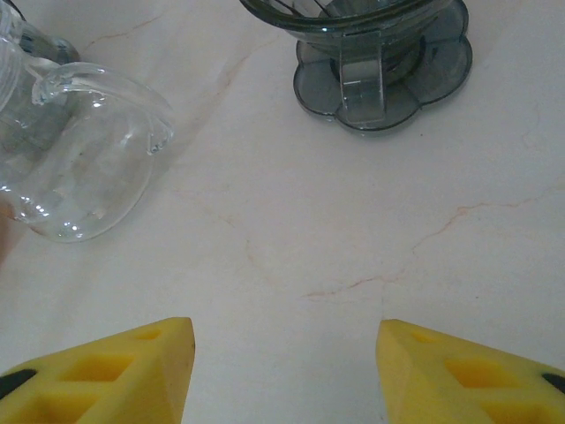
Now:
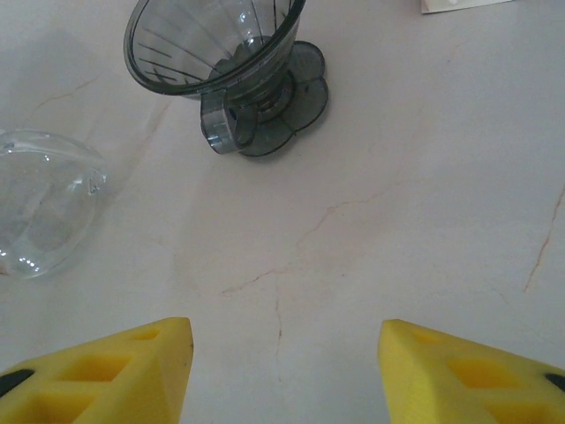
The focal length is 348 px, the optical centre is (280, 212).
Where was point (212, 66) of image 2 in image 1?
[322, 6]
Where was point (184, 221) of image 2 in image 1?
[262, 199]
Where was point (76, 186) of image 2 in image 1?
[127, 142]
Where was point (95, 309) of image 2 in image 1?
[147, 290]
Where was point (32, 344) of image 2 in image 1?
[71, 319]
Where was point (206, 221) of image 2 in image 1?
[291, 203]
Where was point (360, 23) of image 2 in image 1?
out of view
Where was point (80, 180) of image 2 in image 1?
[136, 136]
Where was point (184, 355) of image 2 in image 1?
on the gripper
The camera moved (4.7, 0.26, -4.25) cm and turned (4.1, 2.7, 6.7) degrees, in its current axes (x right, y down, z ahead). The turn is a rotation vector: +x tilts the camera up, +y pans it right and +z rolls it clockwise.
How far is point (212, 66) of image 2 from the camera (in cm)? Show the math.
Match in image 1: (322, 6)
Lens distortion: small
Without the rotation = (322, 6) rotated by (-4.1, -2.7, -6.7) degrees = (282, 36)
Parallax in x = 282 - 212 = 70 px
Pixels from centre = 282 - 280 = 2 px
Depth = (focal length * move right - pixels from centre * move ahead) / parallax = (348 * 4.7 - 2 * (-4.25)) / 70 = (1635.6 - (-8.5)) / 70 = 1644.1 / 70 = 23.5 cm
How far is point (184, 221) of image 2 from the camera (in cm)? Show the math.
Match in image 1: (262, 199)
Lens distortion: small
Without the rotation = (262, 199) rotated by (-4.1, -2.7, -6.7) degrees = (246, 227)
Parallax in x = 246 - 184 = 62 px
Pixels from centre = 246 - 280 = -34 px
Depth = (focal length * move right - pixels from centre * move ahead) / parallax = (348 * 4.7 - (-34) * (-4.25)) / 62 = (1635.6 - 144.5) / 62 = 1491.1 / 62 = 24.0 cm
